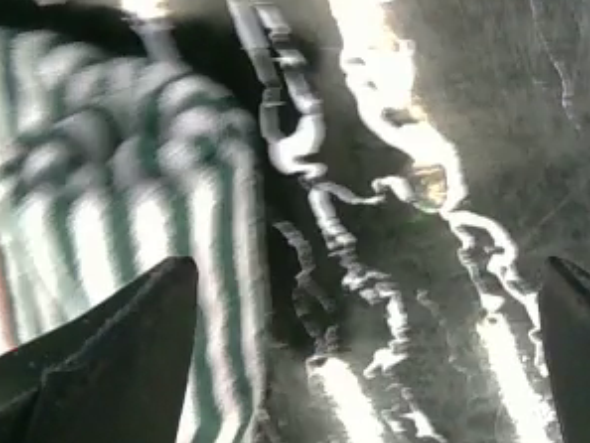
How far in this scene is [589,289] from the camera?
0.120 m

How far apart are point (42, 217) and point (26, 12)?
0.079m

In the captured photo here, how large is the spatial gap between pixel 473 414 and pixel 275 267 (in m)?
0.104

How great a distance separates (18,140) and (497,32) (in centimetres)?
16.5

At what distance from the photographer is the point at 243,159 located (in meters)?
0.264

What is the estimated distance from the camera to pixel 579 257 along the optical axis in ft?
0.854

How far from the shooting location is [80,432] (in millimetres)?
94

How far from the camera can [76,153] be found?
256 millimetres

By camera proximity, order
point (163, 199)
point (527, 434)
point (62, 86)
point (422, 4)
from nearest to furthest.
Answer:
point (422, 4)
point (163, 199)
point (62, 86)
point (527, 434)

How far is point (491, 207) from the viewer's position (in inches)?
10.27

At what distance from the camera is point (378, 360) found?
323 mm

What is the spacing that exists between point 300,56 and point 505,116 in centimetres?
6.9

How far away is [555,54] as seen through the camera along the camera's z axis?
0.222 meters

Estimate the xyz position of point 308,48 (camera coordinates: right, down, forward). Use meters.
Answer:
(0.005, -0.056, 0.250)

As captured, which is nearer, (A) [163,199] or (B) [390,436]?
(A) [163,199]

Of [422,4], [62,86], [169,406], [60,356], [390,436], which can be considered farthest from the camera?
[390,436]

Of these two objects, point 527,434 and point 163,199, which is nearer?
point 163,199

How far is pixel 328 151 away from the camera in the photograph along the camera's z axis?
10.68 inches

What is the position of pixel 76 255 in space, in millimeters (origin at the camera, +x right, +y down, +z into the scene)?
(-68, 10, 254)

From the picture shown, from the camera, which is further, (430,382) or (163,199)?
(430,382)

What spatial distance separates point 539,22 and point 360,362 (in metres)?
0.166

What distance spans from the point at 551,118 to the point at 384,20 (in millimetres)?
60

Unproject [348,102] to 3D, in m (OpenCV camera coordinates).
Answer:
(0.018, -0.040, 0.256)
